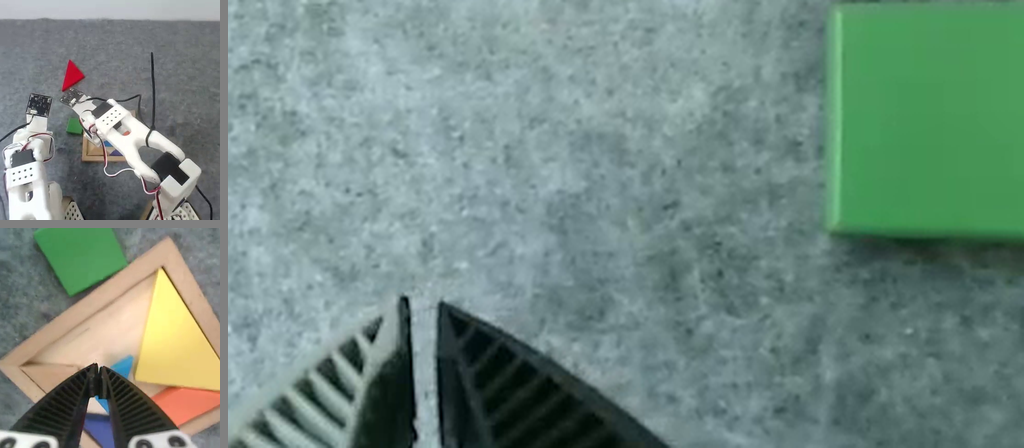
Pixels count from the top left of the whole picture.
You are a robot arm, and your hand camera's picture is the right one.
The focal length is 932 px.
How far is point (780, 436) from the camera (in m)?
0.138
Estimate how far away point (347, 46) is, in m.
0.158
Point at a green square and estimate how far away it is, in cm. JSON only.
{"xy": [963, 119], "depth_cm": 13.0}
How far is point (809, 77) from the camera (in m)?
0.142
